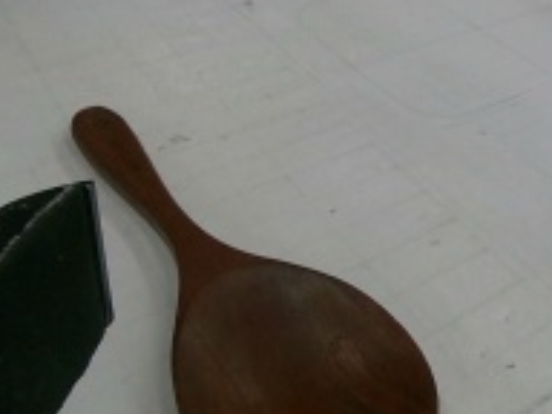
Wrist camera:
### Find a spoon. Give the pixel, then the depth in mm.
(260,337), 197 millimetres

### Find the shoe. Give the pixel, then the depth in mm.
I don't see a shoe.

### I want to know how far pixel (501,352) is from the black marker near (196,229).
I don't see any black marker in this image.

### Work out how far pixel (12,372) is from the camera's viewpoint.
Close to 74 millimetres.

